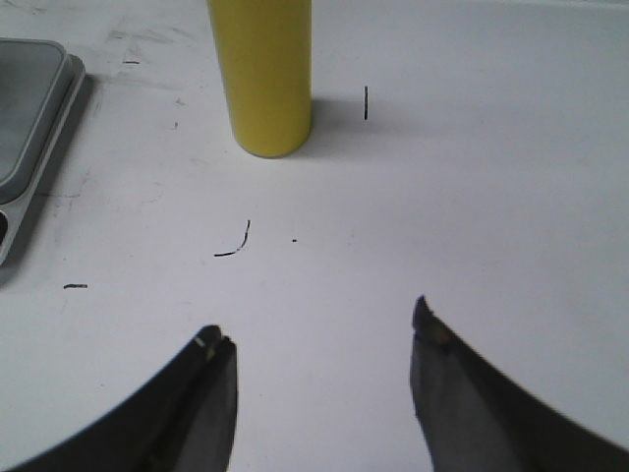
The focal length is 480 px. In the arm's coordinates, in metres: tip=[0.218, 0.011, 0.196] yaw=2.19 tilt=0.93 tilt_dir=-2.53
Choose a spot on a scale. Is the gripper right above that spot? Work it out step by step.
Scale: at (42, 78)
Going straight down, the gripper lands at: (321, 459)
Offset right in the image ~ -0.206 m
Offset up in the image ~ 0.257 m
Image right, in the arm's axes = (cos(yaw), sin(yaw)) = (cos(2.19), sin(2.19)) = (-0.580, 0.814)
Image up, in the arm's axes = (-sin(yaw), cos(yaw)) = (-0.814, -0.580)
Move = offset right * image right + offset up * image up = -0.206 * (-0.580, 0.814) + 0.257 * (-0.814, -0.580) = (-0.090, -0.317) m
New position = tip + move = (0.218, 0.011) + (-0.090, -0.317) = (0.128, -0.306) m
Distance to move = sqrt((-0.090)**2 + (-0.317)**2) = 0.330 m
Lined up (within 0.02 m)? 0.330 >= 0.02, so no
